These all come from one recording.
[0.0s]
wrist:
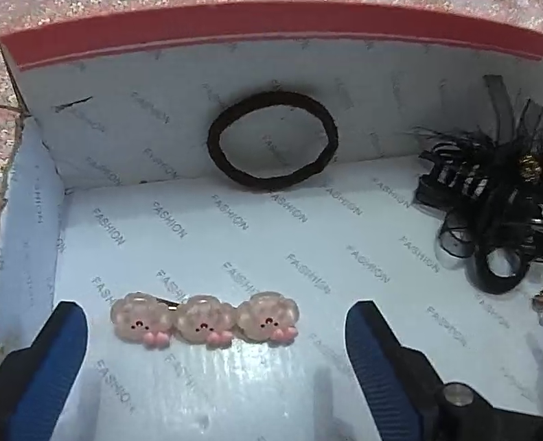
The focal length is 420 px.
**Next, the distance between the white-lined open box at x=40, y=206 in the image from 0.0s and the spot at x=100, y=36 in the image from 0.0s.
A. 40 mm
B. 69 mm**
B. 69 mm

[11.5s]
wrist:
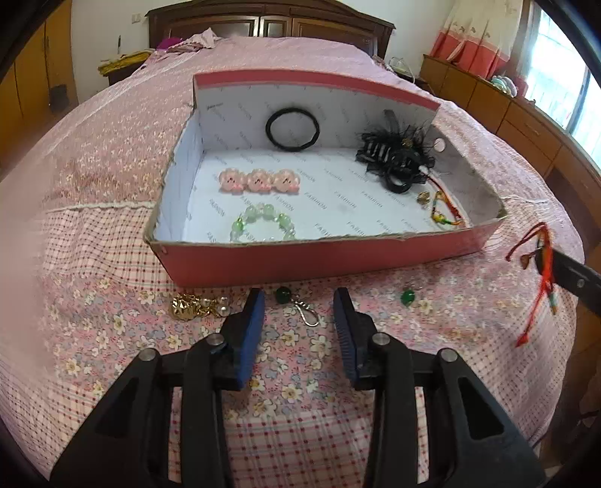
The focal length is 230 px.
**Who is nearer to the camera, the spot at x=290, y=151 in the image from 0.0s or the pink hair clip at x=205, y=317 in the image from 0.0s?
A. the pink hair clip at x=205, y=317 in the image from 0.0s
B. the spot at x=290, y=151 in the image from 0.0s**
A. the pink hair clip at x=205, y=317 in the image from 0.0s

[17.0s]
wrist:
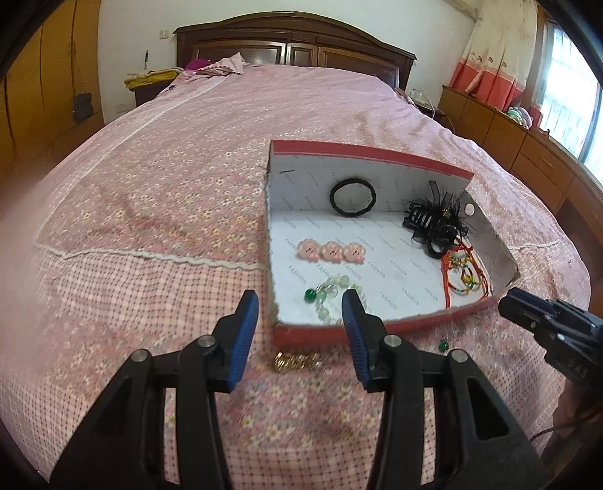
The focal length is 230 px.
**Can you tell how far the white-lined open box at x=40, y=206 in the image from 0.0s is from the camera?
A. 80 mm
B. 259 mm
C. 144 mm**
C. 144 mm

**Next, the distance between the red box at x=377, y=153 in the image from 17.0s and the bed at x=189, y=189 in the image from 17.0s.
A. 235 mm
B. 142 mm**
A. 235 mm

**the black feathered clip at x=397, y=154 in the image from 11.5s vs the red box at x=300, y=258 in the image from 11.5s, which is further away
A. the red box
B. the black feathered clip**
B. the black feathered clip

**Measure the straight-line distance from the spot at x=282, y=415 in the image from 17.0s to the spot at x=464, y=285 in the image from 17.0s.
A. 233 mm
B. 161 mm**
A. 233 mm

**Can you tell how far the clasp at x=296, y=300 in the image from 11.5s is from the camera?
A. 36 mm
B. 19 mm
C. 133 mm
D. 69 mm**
C. 133 mm

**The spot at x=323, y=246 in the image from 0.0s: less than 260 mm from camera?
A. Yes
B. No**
A. Yes

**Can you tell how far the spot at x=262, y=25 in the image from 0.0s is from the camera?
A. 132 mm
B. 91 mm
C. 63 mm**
A. 132 mm

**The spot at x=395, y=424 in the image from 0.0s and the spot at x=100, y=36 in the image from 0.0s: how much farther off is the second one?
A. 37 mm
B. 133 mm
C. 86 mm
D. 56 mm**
A. 37 mm

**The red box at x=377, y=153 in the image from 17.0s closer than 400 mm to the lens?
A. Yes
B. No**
A. Yes

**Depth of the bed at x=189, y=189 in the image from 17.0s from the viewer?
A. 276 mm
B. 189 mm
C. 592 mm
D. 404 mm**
A. 276 mm

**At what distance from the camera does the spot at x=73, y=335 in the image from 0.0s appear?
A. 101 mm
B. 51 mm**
A. 101 mm

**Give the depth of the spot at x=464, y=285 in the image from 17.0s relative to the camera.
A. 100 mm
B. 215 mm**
B. 215 mm

